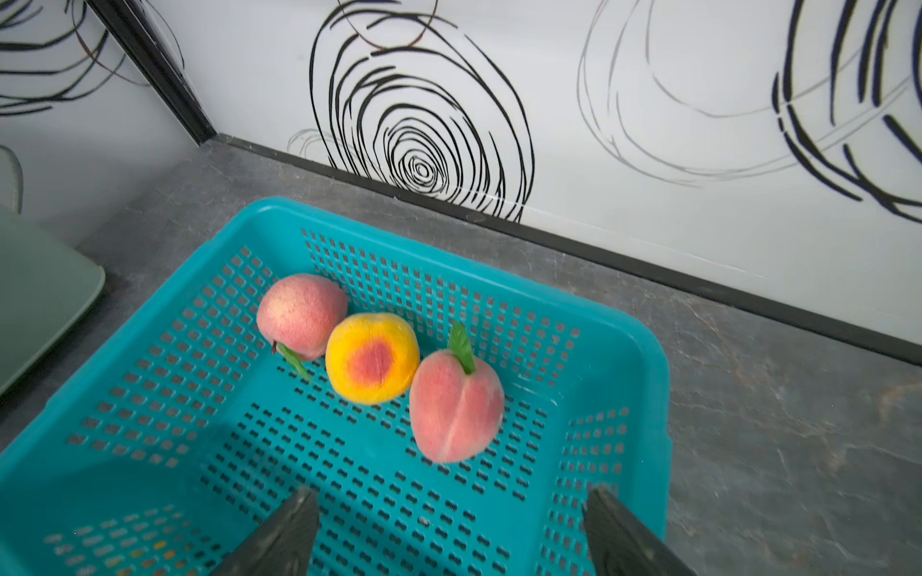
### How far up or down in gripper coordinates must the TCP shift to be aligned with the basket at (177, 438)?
13.5 cm down.

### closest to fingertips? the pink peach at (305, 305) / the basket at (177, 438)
The pink peach.

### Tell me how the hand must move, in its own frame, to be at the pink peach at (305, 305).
12.4 cm left, 4.6 cm down and 17.2 cm forward.

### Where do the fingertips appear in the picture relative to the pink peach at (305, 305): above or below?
Below.

